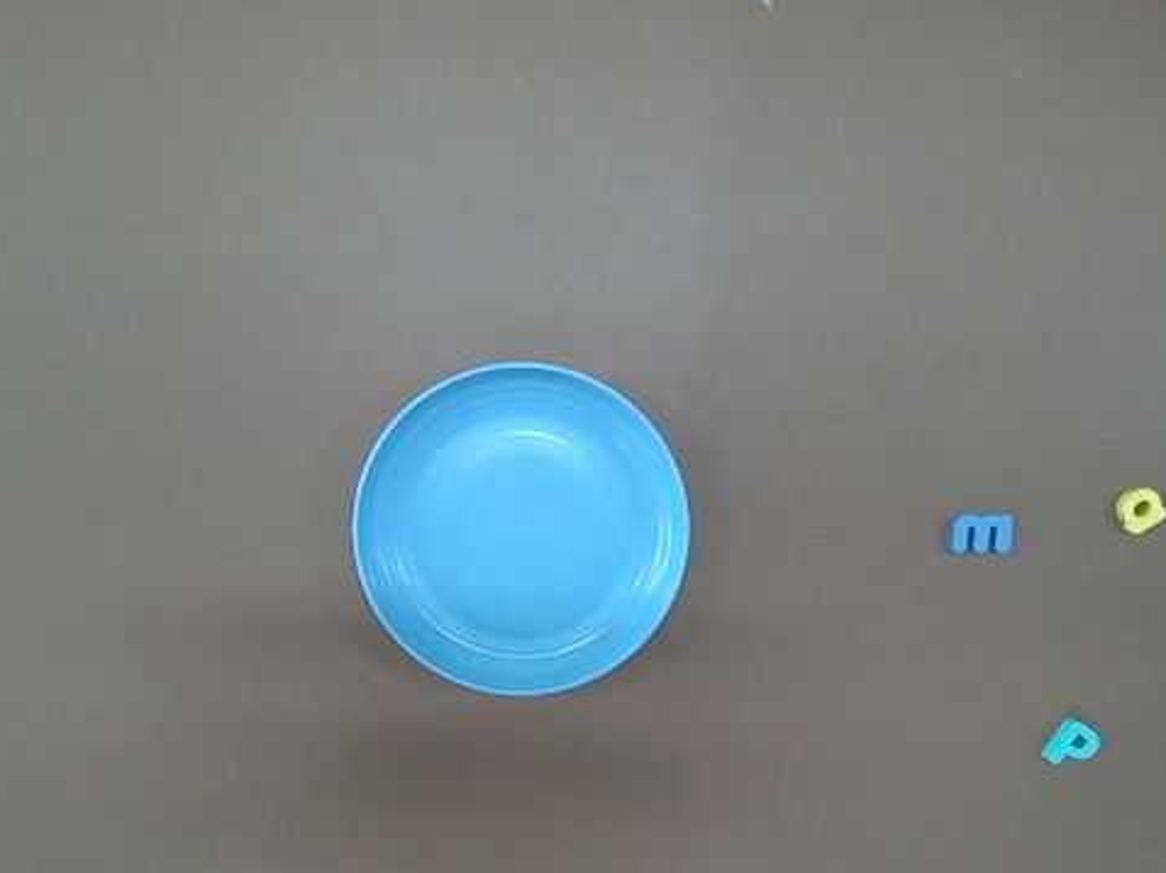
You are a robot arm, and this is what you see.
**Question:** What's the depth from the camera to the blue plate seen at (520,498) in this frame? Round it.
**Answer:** 57cm

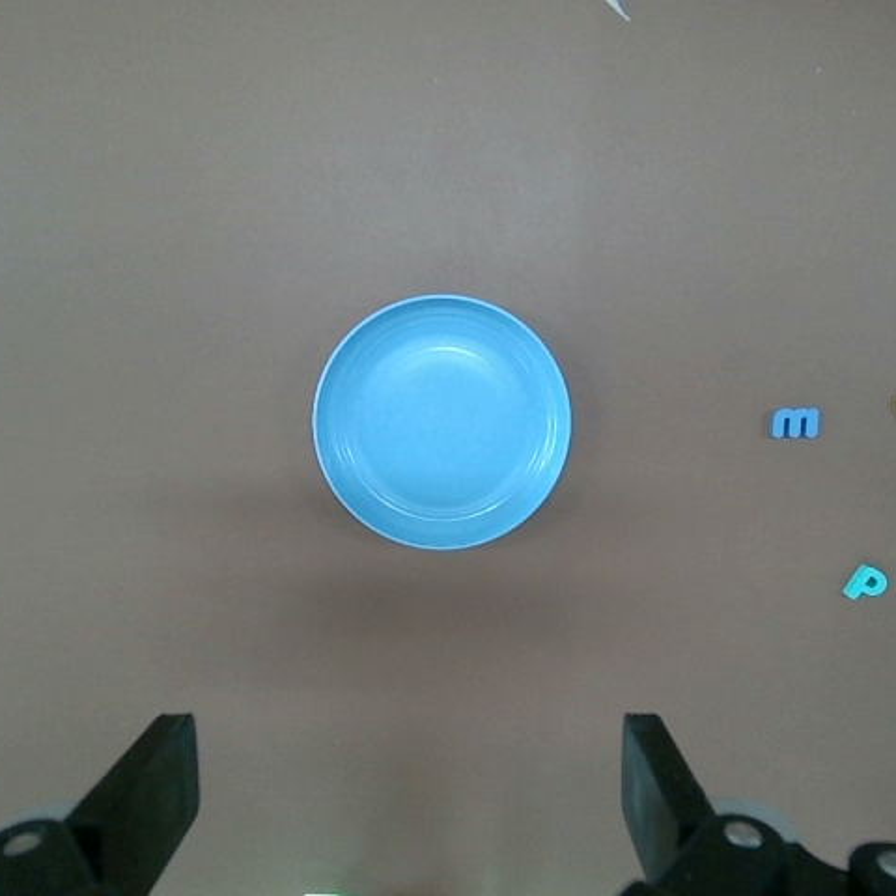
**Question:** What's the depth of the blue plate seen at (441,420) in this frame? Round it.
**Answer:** 57cm

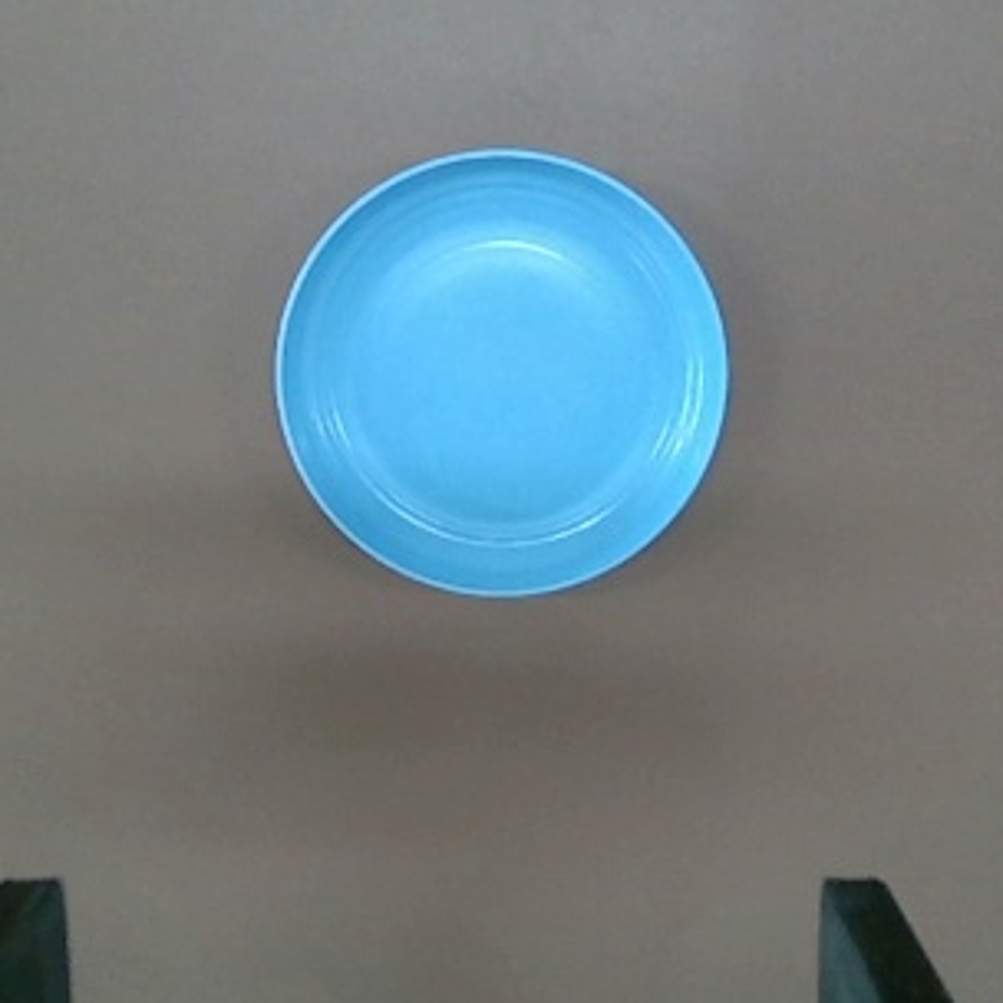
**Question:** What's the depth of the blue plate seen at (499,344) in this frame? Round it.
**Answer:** 57cm

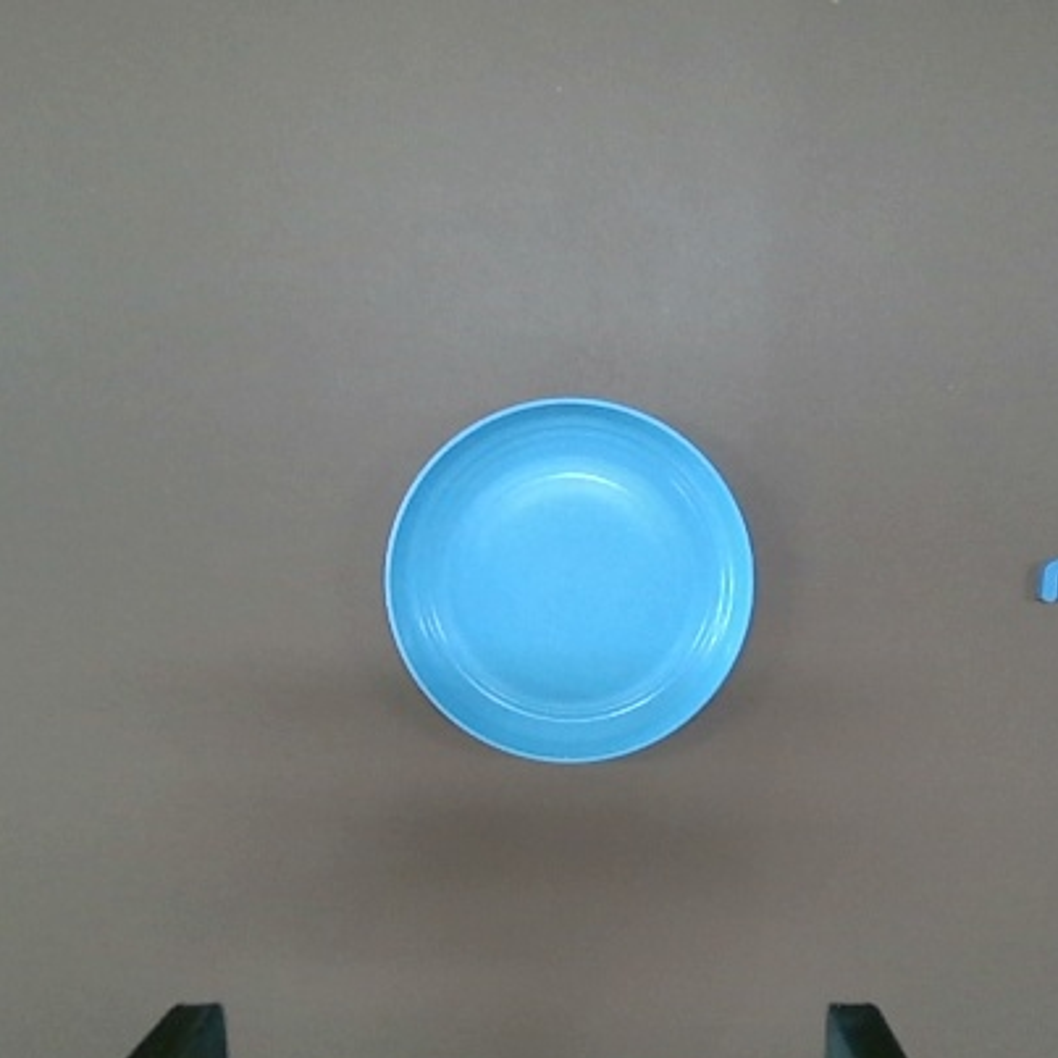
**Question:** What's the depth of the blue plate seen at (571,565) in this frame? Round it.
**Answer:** 56cm

